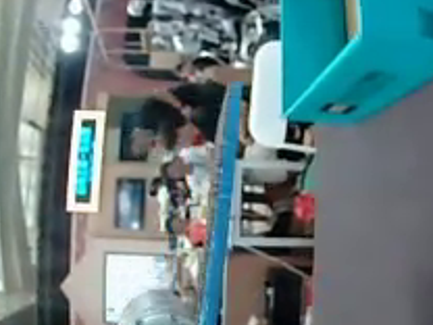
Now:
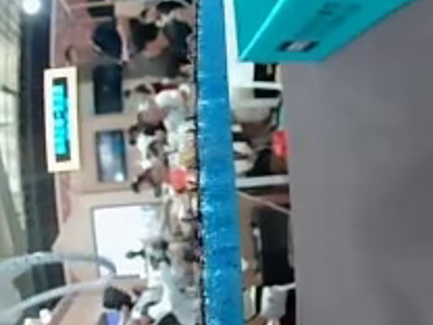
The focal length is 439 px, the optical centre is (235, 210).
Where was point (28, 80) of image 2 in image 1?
[56, 117]
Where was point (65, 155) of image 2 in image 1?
[85, 196]
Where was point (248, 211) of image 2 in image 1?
[262, 269]
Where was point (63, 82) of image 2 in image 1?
[92, 124]
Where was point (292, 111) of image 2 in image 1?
[321, 171]
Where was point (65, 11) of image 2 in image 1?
[101, 54]
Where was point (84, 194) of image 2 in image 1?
[99, 238]
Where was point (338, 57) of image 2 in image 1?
[373, 121]
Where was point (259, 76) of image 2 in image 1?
[289, 137]
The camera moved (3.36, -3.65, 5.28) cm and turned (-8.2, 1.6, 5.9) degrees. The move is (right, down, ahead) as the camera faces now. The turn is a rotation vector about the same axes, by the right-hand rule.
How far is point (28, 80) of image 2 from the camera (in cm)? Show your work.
In image 1: (56, 117)
Lens distortion: too large to triangulate
Depth ~ 622.8 cm
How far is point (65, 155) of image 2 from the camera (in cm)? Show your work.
In image 1: (85, 196)
Lens distortion: too large to triangulate
Depth ~ 668.6 cm
